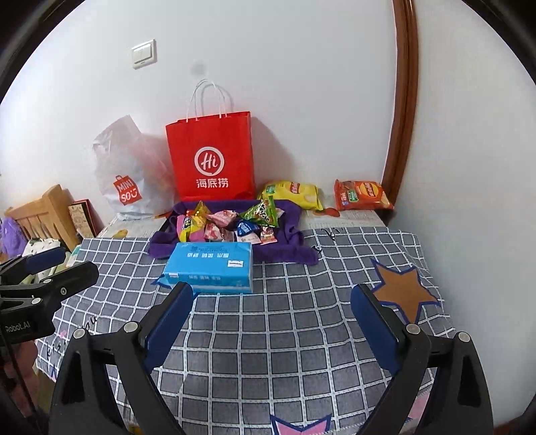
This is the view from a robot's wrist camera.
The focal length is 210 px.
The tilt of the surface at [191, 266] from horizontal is 9 degrees.
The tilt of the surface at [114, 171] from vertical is 17 degrees.
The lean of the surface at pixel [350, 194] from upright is 65 degrees.
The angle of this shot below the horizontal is 33 degrees.
